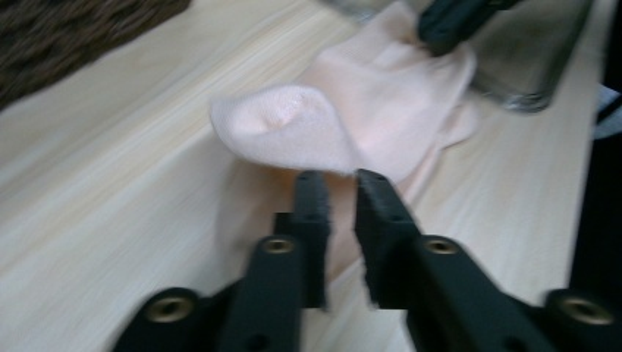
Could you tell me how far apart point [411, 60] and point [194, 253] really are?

15.9cm

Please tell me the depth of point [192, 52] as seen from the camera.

19.4cm

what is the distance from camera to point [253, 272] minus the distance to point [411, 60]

-12.8cm

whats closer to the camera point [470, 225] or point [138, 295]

point [138, 295]

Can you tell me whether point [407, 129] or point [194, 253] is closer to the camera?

point [194, 253]

